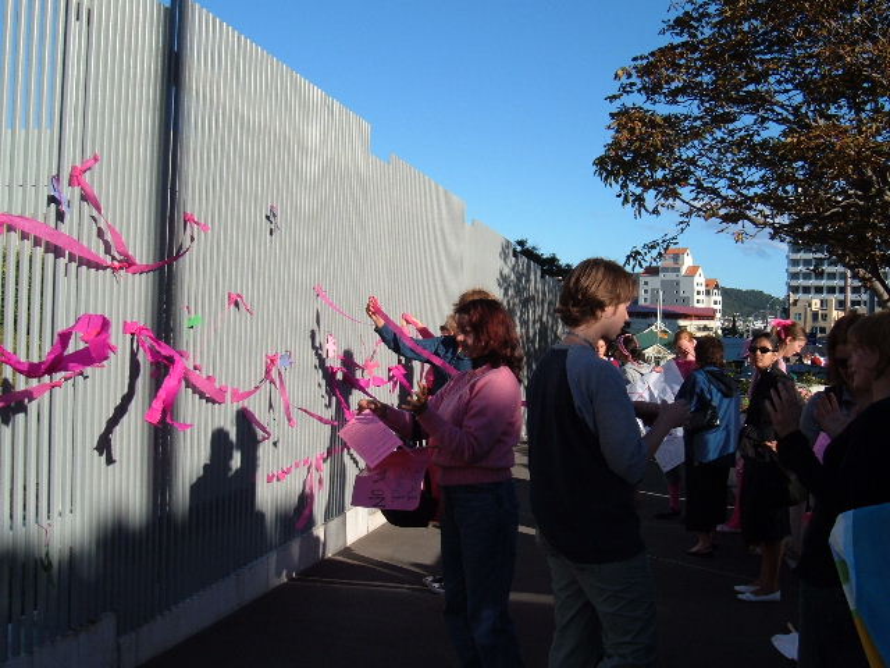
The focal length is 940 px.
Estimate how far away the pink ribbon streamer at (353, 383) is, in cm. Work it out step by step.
Opposite edges: (329, 372), (373, 395)
Real span ≈ 38.8 cm
Span in pixels = √((373 − 329)² + (395 − 372)²) = 50 px
Depth = focal length × real span ÷ span in pixels = 940 × 38.8 ÷ 50 = 729.4 cm
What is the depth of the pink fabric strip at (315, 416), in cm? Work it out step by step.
Opposite edges: (296, 408), (339, 425)
Real span ≈ 34.0 cm
Span in pixels = √((339 − 296)² + (425 − 408)²) = 46 px
Depth = focal length × real span ÷ span in pixels = 940 × 34.0 ÷ 46 = 694.8 cm
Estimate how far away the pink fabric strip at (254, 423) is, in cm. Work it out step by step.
Opposite edges: (245, 406), (267, 440)
Real span ≈ 25.5 cm
Span in pixels = √((267 − 245)² + (440 − 406)²) = 40 px
Depth = focal length × real span ÷ span in pixels = 940 × 25.5 ÷ 40 = 599.2 cm
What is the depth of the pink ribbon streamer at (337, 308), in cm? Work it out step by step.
Opposite edges: (314, 285), (358, 323)
Real span ≈ 42.7 cm
Span in pixels = √((358 − 314)² + (323 − 285)²) = 58 px
Depth = focal length × real span ÷ span in pixels = 940 × 42.7 ÷ 58 = 692.0 cm
